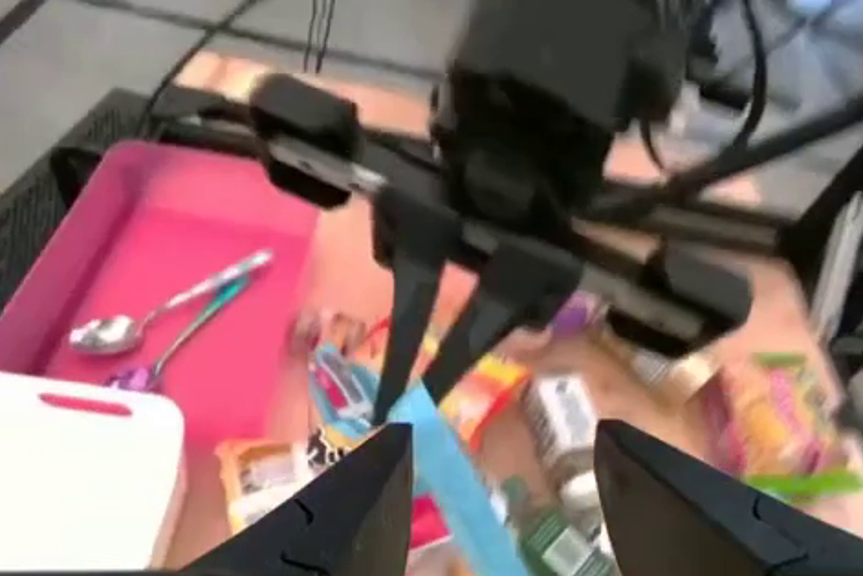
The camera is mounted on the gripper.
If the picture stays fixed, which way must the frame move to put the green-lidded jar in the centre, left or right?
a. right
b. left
a
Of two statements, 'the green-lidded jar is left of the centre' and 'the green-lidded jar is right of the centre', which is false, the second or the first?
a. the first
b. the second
a
